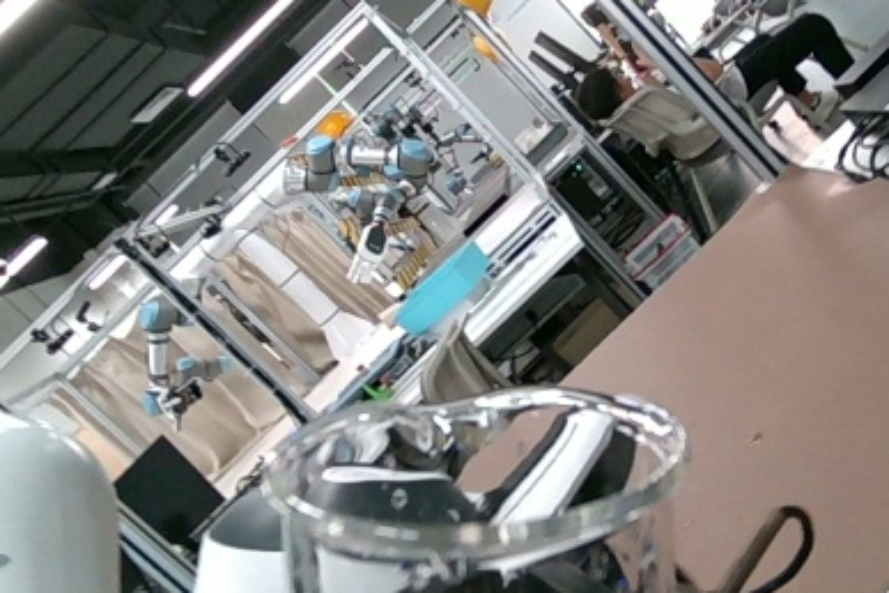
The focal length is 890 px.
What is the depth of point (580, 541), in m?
0.101
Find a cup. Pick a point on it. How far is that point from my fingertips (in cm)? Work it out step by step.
Where the fingertips would meet: at (520, 557), depth ≈ 16.4 cm
Cup: at (478, 545), depth ≈ 9.8 cm
Forward = object depth - fingertip depth = 9.8 - 16.4 = -6.6 cm
Right of the fingertips ≈ 0.0 cm
Down from the fingertips ≈ -2.5 cm
Distance = sqrt(forward^2 + right^2 + down^2) = sqrt((-6.6)^2 + 0.0^2 + (-2.5)^2) = 7.1 cm
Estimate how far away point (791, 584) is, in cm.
63.8
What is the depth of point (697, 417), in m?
0.976
